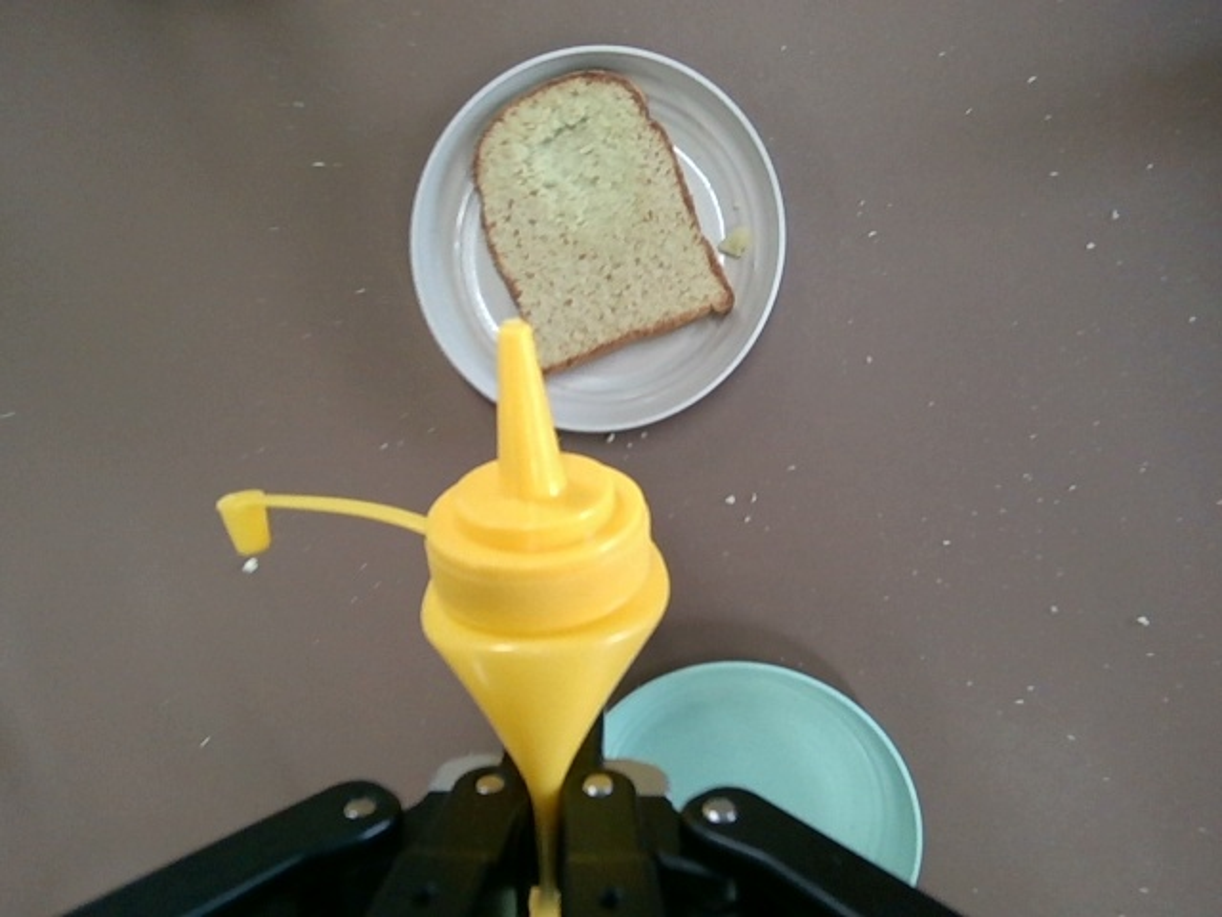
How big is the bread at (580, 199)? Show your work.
True size ≈ 13.8 cm
Edges: (534, 88), (638, 336)
Size in the image = sqrt((638 - 534)^2 + (336 - 88)^2) = 269 px
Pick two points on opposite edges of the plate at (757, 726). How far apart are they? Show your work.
True size ≈ 16.6 cm
Edges: (624, 701), (917, 799)
Size in the image = sqrt((917 - 624)^2 + (799 - 701)^2) = 309 px
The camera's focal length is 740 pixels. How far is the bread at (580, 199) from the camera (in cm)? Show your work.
Depth = focal length * true size / size in the image = 740 * 13.8 / 269 = 38.0 cm
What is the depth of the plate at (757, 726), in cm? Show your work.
Depth = focal length * true size / size in the image = 740 * 16.6 / 309 = 39.8 cm
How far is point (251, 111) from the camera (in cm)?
42.7
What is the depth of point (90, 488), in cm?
46.3
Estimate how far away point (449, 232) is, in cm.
40.0
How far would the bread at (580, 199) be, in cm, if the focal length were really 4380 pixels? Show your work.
Depth = focal length * true size / size in the image = 4380 * 13.8 / 269 = 224.7 cm
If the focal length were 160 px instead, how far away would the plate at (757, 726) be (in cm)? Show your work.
Depth = focal length * true size / size in the image = 160 * 16.6 / 309 = 8.6 cm
